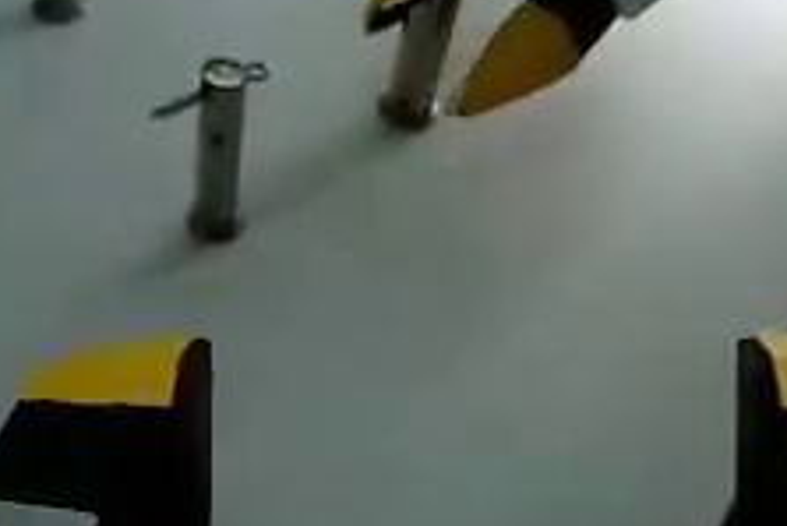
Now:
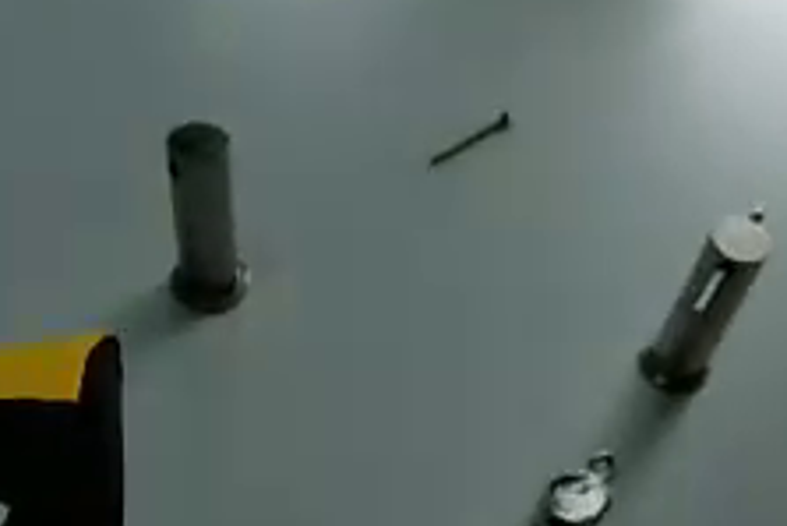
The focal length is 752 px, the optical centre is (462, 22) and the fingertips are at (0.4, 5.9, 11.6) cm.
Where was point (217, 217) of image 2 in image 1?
out of view
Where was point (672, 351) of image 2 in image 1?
[397, 92]
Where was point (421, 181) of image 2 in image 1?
out of view
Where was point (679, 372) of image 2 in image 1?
[406, 109]
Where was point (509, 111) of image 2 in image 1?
out of view
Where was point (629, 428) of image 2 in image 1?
[353, 142]
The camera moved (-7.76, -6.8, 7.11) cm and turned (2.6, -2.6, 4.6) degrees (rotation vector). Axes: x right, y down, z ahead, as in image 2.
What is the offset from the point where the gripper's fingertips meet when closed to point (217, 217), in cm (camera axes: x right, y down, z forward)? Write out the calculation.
Match in image 1: out of view, so can't triangulate
Estimated depth ~ 21.5 cm
Right of the camera ~ -7.5 cm
Down from the camera ~ 6.0 cm
Offset = (right, down, depth) - fingertips = (-7.5, 6.0, 21.5) - (0.4, 5.9, 11.6) = (-7.9, 0.1, 9.9) cm
Between the fingers? no
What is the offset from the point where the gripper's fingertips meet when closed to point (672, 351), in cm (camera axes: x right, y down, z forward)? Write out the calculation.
Match in image 1: (397, 92)
Lens distortion: too large to triangulate
Estimated depth ~ 22.2 cm
Right of the camera ~ 6.8 cm
Down from the camera ~ 10.7 cm
Offset = (right, down, depth) - fingertips = (6.8, 10.7, 22.2) - (0.4, 5.9, 11.6) = (6.4, 4.8, 10.6) cm
Between the fingers? no
